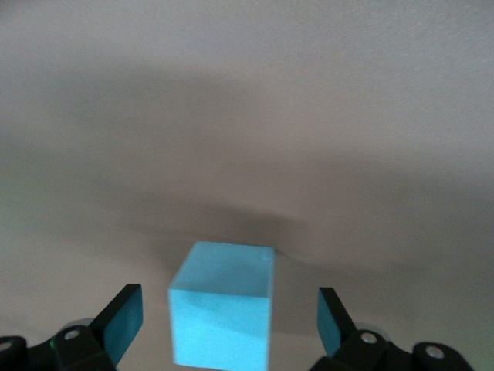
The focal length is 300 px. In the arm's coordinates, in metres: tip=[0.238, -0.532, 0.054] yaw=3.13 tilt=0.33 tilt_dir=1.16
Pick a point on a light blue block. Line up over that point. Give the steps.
Light blue block: at (220, 293)
Where the gripper would land: (234, 288)
Gap right in the picture ~ -0.006 m
Gap up in the picture ~ 0.001 m
Picture right, in the arm's axes = (cos(yaw), sin(yaw)) = (cos(3.13), sin(3.13)) = (-1.000, 0.012)
Picture up, in the arm's axes = (-sin(yaw), cos(yaw)) = (-0.012, -1.000)
Move = gap right * picture right + gap up * picture up = -0.006 * (-1.000, 0.012) + 0.001 * (-0.012, -1.000) = (0.006, -0.001) m
New position = tip + move = (0.238, -0.532) + (0.006, -0.001) = (0.244, -0.533) m
Distance to move = sqrt(0.006**2 + (-0.001)**2) = 0.006 m
Lined up before the move (within 0.02 m)? 0.006 < 0.02, so yes
